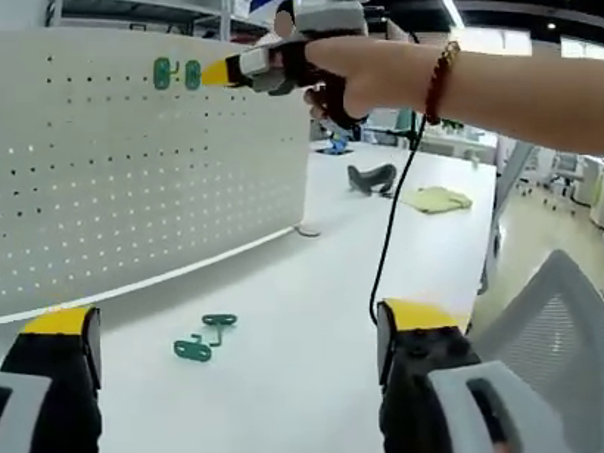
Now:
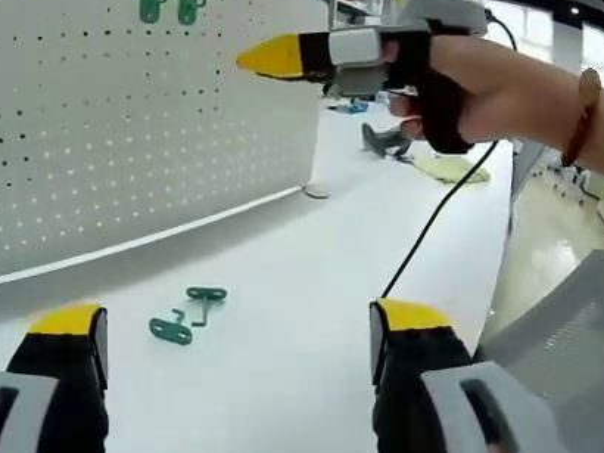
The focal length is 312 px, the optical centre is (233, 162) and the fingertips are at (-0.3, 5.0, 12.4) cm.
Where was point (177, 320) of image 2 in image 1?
[197, 341]
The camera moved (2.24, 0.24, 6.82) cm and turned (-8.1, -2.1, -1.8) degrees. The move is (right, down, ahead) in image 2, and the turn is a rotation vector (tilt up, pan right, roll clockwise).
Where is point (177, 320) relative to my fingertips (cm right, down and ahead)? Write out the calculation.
In image 1: (197, 341)
Lens distortion: too large to triangulate
Depth by eye ≈ 29.3 cm
Right of the camera ≈ -5.8 cm
Down from the camera ≈ 16.5 cm
From the fingertips = (right, down, depth) − fingertips = (-5.8, 16.5, 29.3) − (-0.3, 5.0, 12.4) = (-5.5, 11.5, 16.9) cm
Would the fingertips close on that exact spot? no
